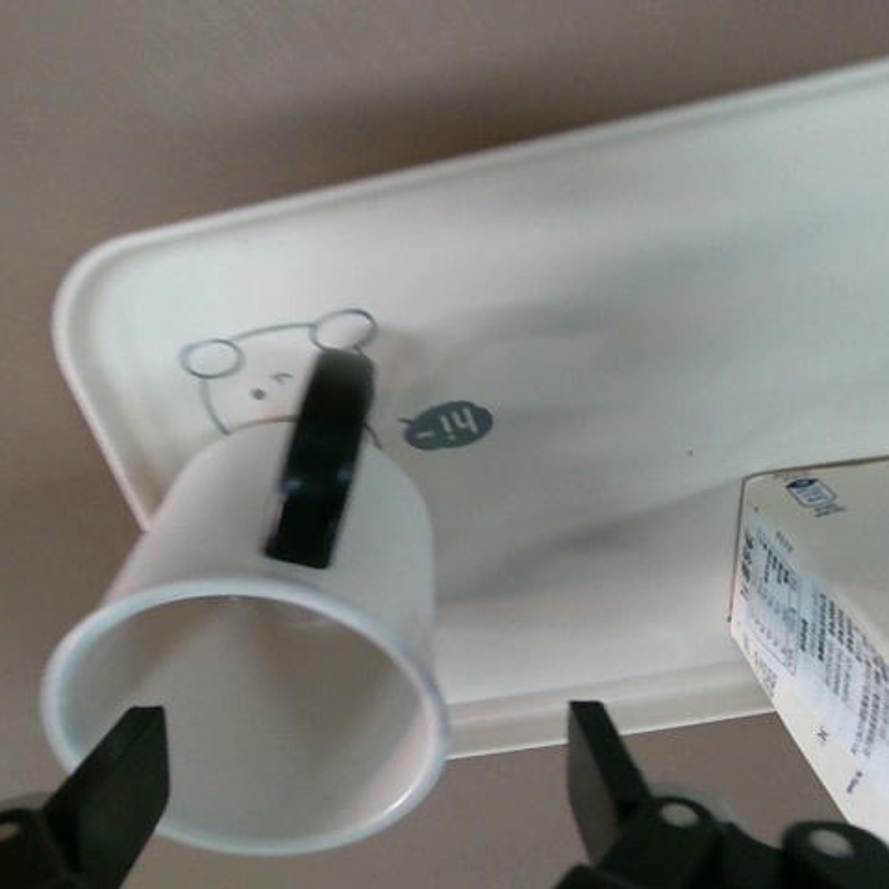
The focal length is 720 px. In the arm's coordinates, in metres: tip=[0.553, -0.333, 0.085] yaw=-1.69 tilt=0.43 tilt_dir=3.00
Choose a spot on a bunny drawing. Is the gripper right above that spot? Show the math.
Bunny drawing: pixel (273, 362)
Going straight down, the gripper lands at: (387, 506)
Gap right in the image ≈ -0.033 m
Gap up in the image ≈ 0.054 m
Image right, in the arm's axes = (cos(yaw), sin(yaw)) = (cos(-1.69), sin(-1.69)) = (-0.119, -0.993)
Image up, in the arm's axes = (-sin(yaw), cos(yaw)) = (0.993, -0.119)
Move = gap right * image right + gap up * image up = -0.033 * (-0.119, -0.993) + 0.054 * (0.993, -0.119) = (0.058, 0.026) m
New position = tip + move = (0.553, -0.333) + (0.058, 0.026) = (0.611, -0.307) m
Length of the move = sqrt(0.058^2 + 0.026^2) = 0.064 m
Lined up (within 0.02 m)? 0.064 >= 0.02, so no
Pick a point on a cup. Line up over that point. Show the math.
Cup: pixel (262, 651)
Going straight down, the gripper lands at: (387, 506)
Gap right in the image ≈ -0.043 m
Gap up in the image ≈ -0.041 m
Image right, in the arm's axes = (cos(yaw), sin(yaw)) = (cos(-1.69), sin(-1.69)) = (-0.119, -0.993)
Image up, in the arm's axes = (-sin(yaw), cos(yaw)) = (0.993, -0.119)
Move = gap right * image right + gap up * image up = -0.043 * (-0.119, -0.993) + (-0.041) * (0.993, -0.119) = (-0.036, 0.048) m
New position = tip + move = (0.553, -0.333) + (-0.036, 0.048) = (0.517, -0.285) m
Length of the move = sqrt((-0.036)^2 + 0.048^2) = 0.060 m
Lined up already (within 0.02 m)? 0.060 >= 0.02, so no
